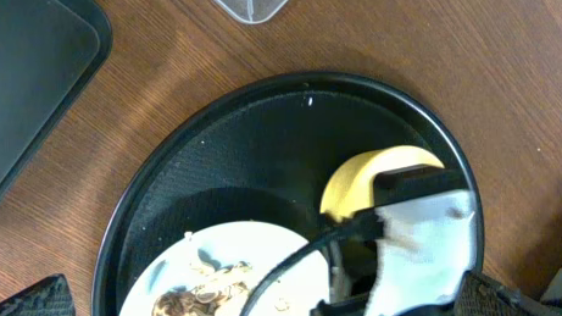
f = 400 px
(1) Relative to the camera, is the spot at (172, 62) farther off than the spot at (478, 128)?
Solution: Nope.
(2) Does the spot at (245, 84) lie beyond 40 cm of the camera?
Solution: Nope.
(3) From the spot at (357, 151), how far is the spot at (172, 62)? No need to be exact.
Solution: Around 18 cm.
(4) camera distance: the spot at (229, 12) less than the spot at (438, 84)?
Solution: Yep.
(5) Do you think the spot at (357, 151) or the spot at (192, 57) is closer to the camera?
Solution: The spot at (192, 57).
